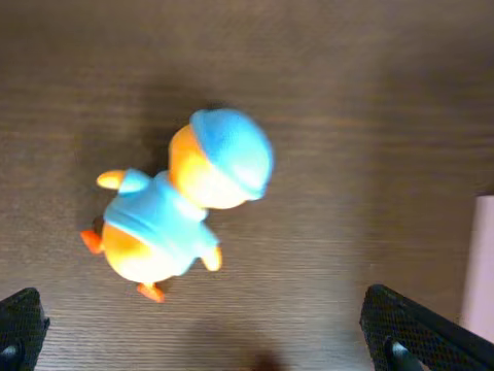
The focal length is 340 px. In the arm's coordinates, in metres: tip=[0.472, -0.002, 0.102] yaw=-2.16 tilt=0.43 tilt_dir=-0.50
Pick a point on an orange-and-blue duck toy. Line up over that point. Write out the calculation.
Orange-and-blue duck toy: at (156, 237)
Going straight down, the gripper lands at: (211, 242)
Offset right in the picture ~ -0.027 m
Offset up in the picture ~ 0.006 m
Picture right, in the arm's axes = (cos(yaw), sin(yaw)) = (cos(-2.16), sin(-2.16)) = (-0.556, -0.831)
Picture up, in the arm's axes = (-sin(yaw), cos(yaw)) = (0.831, -0.556)
Move = offset right * picture right + offset up * picture up = -0.027 * (-0.556, -0.831) + 0.006 * (0.831, -0.556) = (0.020, 0.019) m
Target = tip + move = (0.472, -0.002) + (0.020, 0.019) = (0.492, 0.017) m
Length of the move = sqrt(0.020**2 + 0.019**2) = 0.028 m
Lined up before the move (within 0.02 m)? 0.028 >= 0.02, so no
